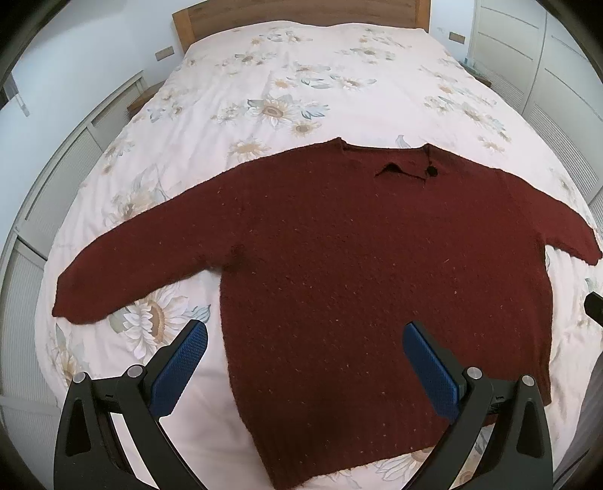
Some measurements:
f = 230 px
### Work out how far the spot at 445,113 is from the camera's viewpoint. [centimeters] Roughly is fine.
44 cm

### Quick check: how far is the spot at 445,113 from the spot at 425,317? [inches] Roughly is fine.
21 in

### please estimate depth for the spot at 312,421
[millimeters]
188 mm

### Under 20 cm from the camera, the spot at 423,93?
no

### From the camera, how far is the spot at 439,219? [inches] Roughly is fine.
11 in

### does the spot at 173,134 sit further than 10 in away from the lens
yes

